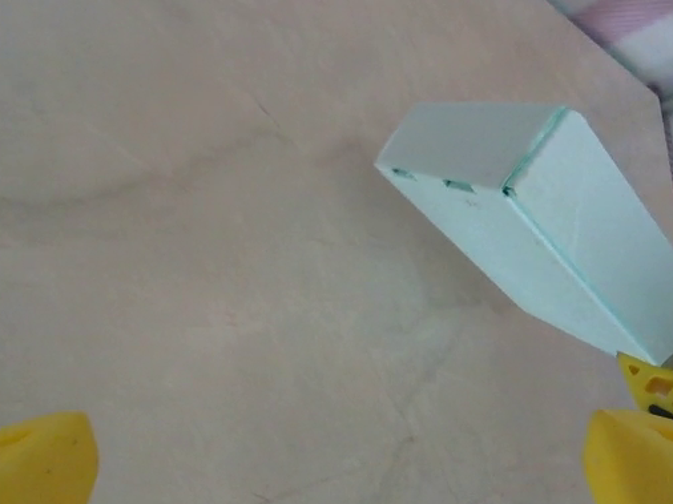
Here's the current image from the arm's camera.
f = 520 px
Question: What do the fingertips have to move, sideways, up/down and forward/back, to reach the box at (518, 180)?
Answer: Right: 6.5 cm, up: 1.0 cm and forward: 10.9 cm.

